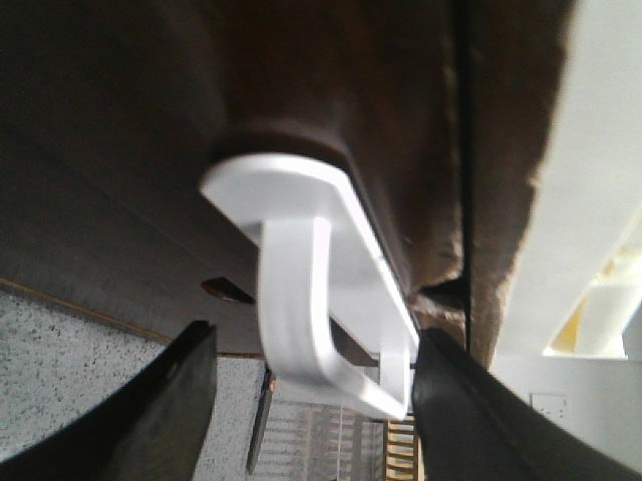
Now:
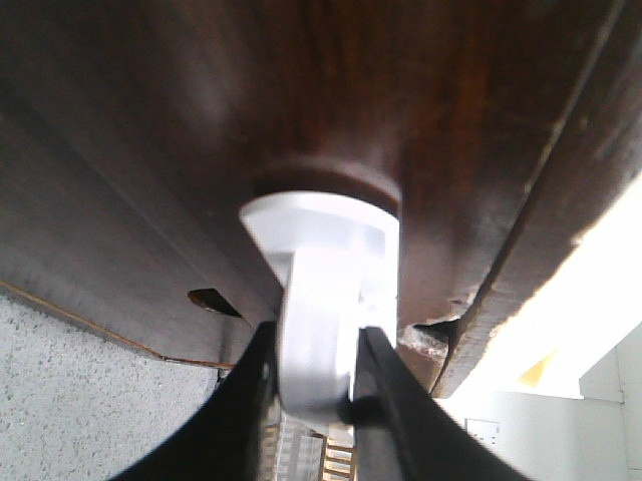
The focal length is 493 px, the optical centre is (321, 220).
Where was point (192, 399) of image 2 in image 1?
[241, 391]
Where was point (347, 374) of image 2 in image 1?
moved
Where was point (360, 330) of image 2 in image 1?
moved
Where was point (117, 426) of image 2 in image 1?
hidden
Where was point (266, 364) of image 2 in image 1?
on the gripper
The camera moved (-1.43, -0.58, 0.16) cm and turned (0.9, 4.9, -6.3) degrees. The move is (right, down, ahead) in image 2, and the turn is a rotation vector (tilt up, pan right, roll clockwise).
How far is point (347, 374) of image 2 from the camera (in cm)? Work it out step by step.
Match in image 1: it moved, so can't triangulate
Depth by eye: about 9.9 cm
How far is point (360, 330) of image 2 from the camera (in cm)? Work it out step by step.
Match in image 1: it moved, so can't triangulate
Depth by eye: about 10.9 cm
